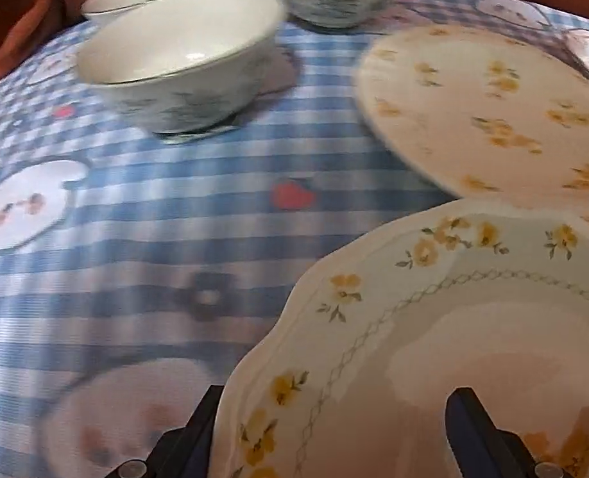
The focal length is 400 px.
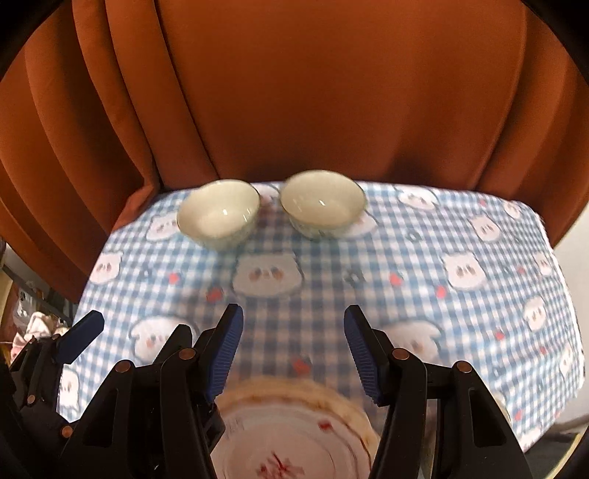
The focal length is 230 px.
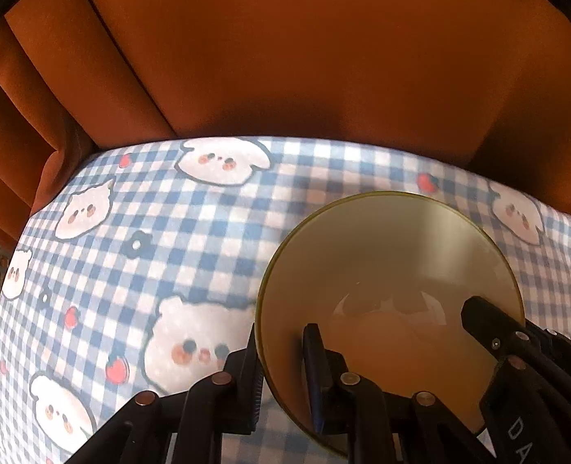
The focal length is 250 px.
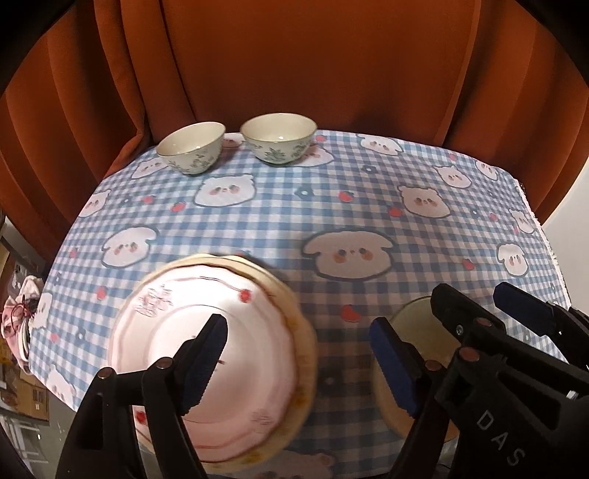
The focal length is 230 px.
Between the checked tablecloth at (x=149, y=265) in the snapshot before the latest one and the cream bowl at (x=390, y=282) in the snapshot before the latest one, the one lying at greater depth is the checked tablecloth.
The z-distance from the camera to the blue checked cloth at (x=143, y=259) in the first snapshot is 8 in.
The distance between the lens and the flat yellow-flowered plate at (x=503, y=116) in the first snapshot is 9 in.
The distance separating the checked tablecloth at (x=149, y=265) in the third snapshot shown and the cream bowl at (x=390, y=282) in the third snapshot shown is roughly 7 in.
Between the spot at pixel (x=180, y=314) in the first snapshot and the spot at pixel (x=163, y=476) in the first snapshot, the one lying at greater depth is the spot at pixel (x=180, y=314) in the first snapshot.
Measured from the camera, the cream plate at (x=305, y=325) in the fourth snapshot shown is 7 in away.
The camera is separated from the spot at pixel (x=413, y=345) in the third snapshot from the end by 10 in.
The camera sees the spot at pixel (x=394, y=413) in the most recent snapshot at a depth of 4 in.
